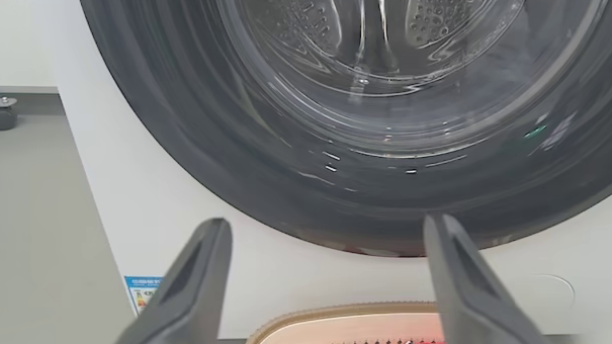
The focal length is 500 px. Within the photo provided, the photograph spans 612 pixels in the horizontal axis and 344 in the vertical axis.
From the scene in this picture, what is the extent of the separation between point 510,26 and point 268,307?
374mm

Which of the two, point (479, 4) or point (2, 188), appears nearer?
point (479, 4)

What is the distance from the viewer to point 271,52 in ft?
1.488

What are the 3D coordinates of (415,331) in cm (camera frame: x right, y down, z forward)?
(11.7, 17.0, 52.1)

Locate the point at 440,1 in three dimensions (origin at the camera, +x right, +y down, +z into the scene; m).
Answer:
(0.120, -0.152, 0.438)

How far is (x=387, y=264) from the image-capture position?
20.84 inches

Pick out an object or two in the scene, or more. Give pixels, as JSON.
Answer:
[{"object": "door", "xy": [129, 44]}]

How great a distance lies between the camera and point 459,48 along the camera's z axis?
454 mm

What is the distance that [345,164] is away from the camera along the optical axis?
464 millimetres

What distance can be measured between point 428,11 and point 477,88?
0.279 ft

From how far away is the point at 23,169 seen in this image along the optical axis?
38.64 inches

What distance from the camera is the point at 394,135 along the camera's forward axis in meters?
0.475

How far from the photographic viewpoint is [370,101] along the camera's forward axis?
0.477 meters

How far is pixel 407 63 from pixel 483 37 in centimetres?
7.1

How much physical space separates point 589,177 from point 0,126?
115.7cm

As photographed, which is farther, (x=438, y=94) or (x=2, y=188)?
(x=2, y=188)

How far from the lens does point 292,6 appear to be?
44.8cm
